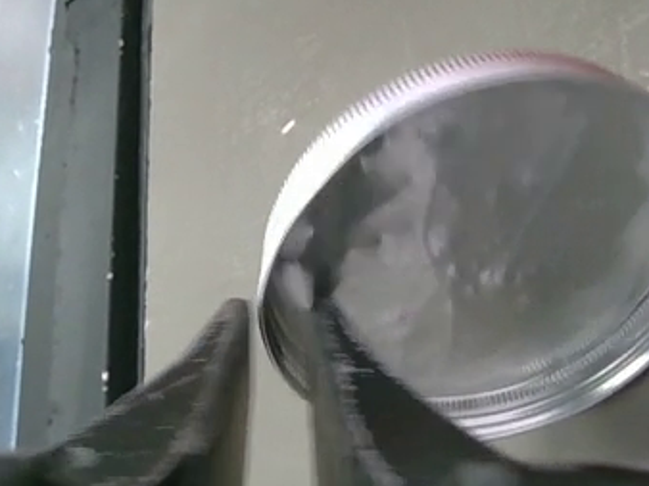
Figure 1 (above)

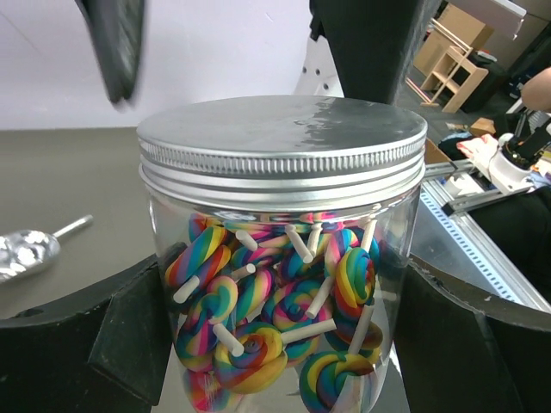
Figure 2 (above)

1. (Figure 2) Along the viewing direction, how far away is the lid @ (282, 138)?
7.4 centimeters.
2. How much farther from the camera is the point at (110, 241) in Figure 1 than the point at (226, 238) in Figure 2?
32.4 centimeters.
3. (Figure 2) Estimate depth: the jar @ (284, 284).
8.1 centimeters.
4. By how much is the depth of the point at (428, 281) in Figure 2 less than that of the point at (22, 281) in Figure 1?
41.0 centimeters.
